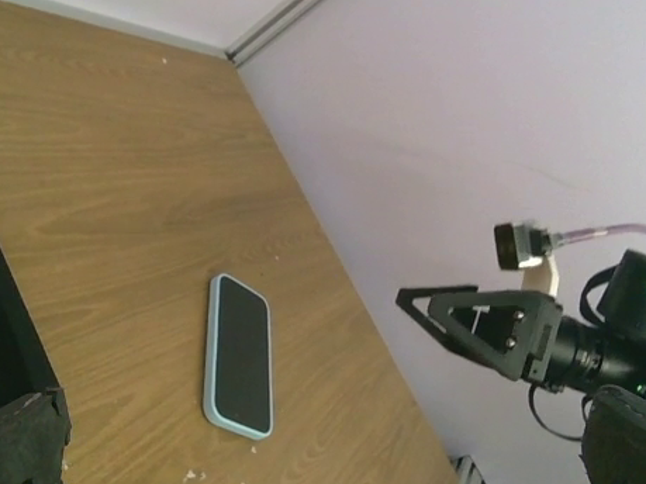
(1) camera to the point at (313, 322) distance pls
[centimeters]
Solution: 66.6 centimeters
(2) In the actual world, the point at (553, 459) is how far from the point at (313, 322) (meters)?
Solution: 0.426 meters
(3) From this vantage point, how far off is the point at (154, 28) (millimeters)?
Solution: 704 millimeters
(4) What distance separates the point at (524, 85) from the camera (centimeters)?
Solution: 73.1 centimeters
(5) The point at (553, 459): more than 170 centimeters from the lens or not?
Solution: nope
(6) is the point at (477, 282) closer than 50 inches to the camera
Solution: yep
